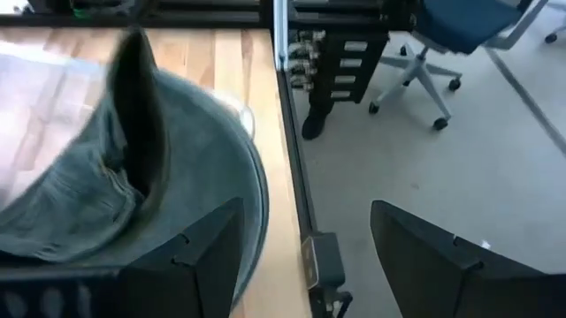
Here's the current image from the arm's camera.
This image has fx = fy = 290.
How far does the camera sit from pixel [20, 55]?
437 millimeters.
Estimate the distance from the camera to pixel [422, 187].
1293 millimeters.
At what distance from the camera does pixel [120, 122] appear?
209 millimeters.
